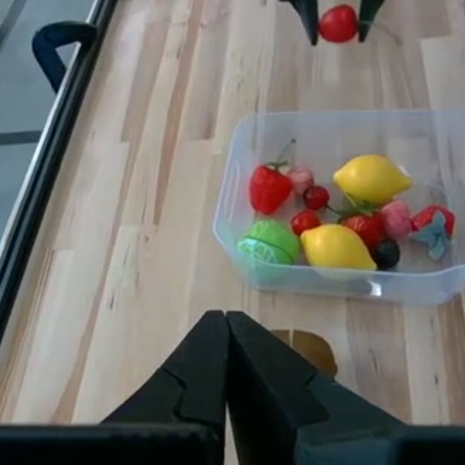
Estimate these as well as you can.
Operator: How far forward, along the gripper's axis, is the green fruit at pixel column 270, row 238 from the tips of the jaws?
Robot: About 279 mm.
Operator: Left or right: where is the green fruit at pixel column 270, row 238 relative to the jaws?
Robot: Right, that's it.
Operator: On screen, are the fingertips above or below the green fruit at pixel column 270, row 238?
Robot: In the photo, the fingertips are below the green fruit at pixel column 270, row 238.
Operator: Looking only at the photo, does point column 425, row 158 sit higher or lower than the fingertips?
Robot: Point column 425, row 158 is higher in the photo.
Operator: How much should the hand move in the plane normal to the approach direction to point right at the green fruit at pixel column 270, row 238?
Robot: Move the gripper 57 mm to the right and 66 mm down.
